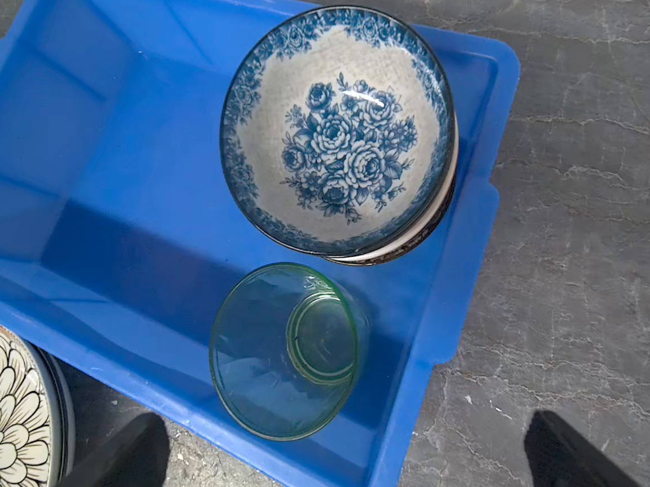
Query: Tell me the along-axis distance from the gripper's tips to the blue bin at <108, 181>. Tell me briefly.
Result: Something like 27.3 centimetres.
Query: Tell me the sideways offset of the blue bin at <108, 181> relative to the end effector. Tell me briefly.
Result: Best guess: 21.8 centimetres left.
